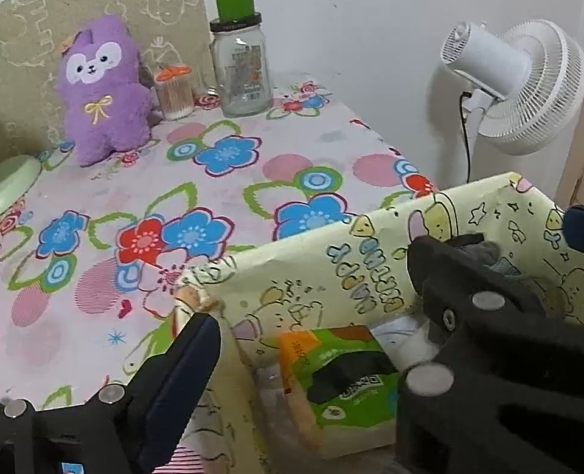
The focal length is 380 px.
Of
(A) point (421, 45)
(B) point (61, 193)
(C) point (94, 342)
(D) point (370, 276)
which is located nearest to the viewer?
(D) point (370, 276)

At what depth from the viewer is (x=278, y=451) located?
0.577 feet

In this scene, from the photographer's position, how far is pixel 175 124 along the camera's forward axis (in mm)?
530

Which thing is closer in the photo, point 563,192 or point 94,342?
point 94,342

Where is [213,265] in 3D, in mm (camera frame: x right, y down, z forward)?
(-34, 13, 162)

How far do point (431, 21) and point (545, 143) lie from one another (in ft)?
1.106

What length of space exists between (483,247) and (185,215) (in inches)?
10.91

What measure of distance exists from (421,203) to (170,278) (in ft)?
0.697

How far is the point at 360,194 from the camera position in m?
0.349

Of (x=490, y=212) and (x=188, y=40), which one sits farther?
(x=188, y=40)

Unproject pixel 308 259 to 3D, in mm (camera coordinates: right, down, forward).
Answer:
(7, 10, 173)

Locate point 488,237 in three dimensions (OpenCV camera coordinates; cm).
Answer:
(11.9, 0.1, 20.6)

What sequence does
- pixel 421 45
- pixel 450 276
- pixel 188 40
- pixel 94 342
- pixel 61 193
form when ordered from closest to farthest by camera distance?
pixel 450 276 < pixel 94 342 < pixel 61 193 < pixel 188 40 < pixel 421 45

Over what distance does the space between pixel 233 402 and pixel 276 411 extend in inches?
2.42

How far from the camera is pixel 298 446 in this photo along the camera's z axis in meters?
0.175

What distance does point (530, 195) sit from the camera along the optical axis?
17.7 centimetres

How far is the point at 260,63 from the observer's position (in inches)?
18.51

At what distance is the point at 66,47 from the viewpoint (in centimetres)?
44.5

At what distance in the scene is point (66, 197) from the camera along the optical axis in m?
0.427

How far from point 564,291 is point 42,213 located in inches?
21.06

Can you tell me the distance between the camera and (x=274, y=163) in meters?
0.409

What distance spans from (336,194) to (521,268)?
0.196m

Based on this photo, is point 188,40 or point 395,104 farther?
point 395,104
